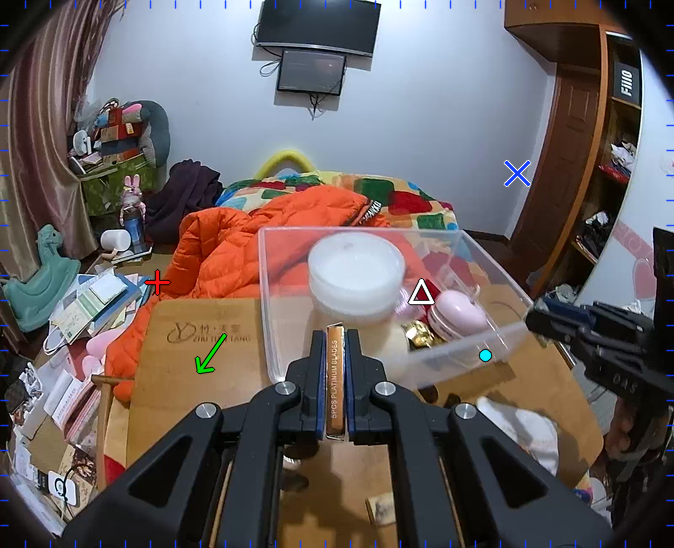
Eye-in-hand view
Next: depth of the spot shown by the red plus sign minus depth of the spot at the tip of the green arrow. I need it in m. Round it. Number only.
0.48
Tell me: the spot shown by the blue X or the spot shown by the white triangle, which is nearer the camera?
spot shown by the white triangle
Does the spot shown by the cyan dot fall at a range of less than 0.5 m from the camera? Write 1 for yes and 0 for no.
1
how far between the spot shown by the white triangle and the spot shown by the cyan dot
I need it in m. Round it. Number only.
0.10
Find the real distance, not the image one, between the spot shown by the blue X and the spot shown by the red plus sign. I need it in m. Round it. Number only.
2.73
